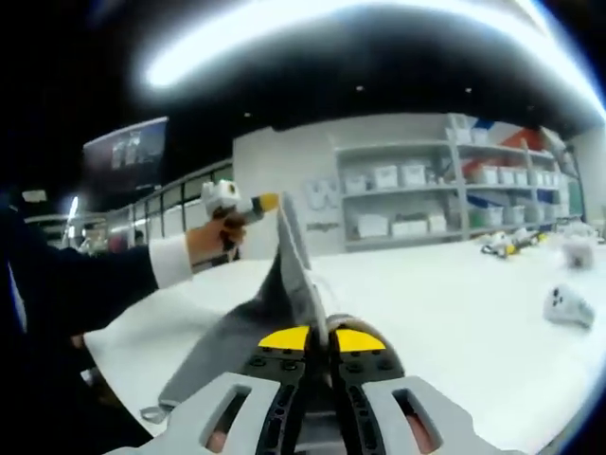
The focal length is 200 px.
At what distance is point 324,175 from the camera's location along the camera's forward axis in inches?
114.05

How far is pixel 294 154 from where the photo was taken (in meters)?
2.943

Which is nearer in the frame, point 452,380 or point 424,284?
point 452,380

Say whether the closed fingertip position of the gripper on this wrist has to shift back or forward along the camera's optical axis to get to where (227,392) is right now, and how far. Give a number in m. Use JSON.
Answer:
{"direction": "back", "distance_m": 0.075}

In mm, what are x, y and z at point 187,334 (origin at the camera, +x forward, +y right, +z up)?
(318, -267, -202)

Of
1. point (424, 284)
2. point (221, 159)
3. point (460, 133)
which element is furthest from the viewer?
point (221, 159)

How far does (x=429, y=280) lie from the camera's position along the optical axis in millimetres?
514

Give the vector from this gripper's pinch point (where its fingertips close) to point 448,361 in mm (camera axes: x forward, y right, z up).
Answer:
(53, 159, -107)

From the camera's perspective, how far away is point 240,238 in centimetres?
43.2

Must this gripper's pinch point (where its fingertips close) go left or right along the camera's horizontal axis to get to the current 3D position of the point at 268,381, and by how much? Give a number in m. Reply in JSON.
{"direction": "left", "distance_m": 0.030}

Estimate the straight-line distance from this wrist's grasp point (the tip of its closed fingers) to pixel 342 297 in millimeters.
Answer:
392

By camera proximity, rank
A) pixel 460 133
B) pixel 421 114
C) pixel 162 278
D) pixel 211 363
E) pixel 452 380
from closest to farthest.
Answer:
1. pixel 452 380
2. pixel 211 363
3. pixel 162 278
4. pixel 460 133
5. pixel 421 114

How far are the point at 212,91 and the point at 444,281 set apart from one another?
2.930 meters

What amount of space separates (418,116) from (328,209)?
2.170 metres

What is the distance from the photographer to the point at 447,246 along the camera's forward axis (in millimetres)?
958

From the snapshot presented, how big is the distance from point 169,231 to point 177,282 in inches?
201.94

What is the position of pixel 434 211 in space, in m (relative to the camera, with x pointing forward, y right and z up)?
(2.517, 1.673, 0.350)

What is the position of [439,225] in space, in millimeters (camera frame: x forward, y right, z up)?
(2231, 1569, 144)

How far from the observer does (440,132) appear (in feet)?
7.387

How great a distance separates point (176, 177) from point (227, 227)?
5071 millimetres

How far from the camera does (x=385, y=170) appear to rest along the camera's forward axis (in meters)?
2.054

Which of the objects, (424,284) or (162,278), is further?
(424,284)

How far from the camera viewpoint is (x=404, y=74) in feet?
5.750

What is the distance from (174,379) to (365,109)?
10.954 feet

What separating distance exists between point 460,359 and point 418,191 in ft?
9.213

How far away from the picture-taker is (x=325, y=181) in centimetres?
289.8
